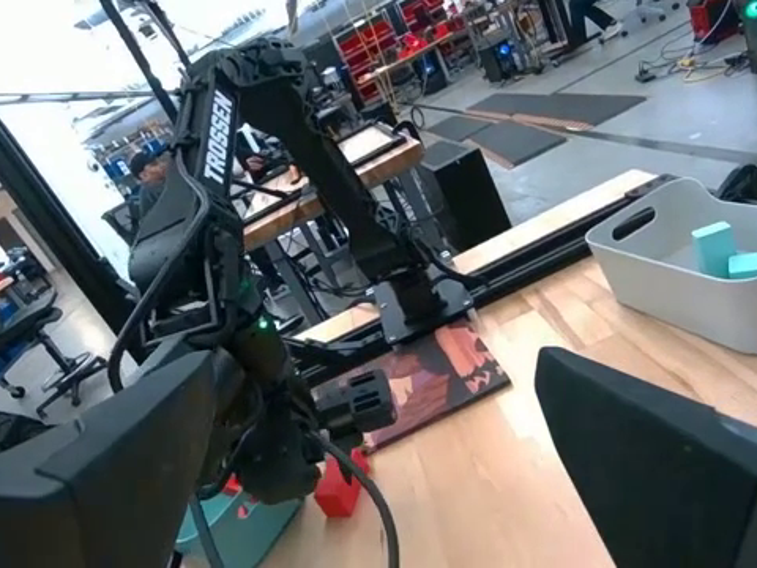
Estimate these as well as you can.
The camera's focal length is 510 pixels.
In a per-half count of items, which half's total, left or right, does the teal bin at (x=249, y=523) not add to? right
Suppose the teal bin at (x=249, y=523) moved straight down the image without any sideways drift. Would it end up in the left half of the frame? yes
